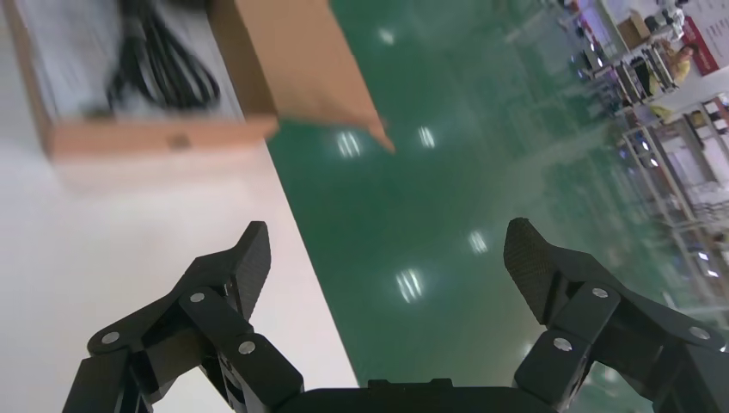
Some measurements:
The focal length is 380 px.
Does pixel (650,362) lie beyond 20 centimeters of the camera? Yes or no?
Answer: no
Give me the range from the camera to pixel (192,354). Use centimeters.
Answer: 9.8 centimeters
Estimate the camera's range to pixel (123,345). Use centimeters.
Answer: 8.5 centimeters
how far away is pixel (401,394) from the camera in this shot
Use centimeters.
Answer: 6.8 centimeters
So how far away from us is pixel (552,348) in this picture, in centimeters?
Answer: 7.8 centimeters
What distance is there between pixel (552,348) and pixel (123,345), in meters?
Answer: 0.095 meters
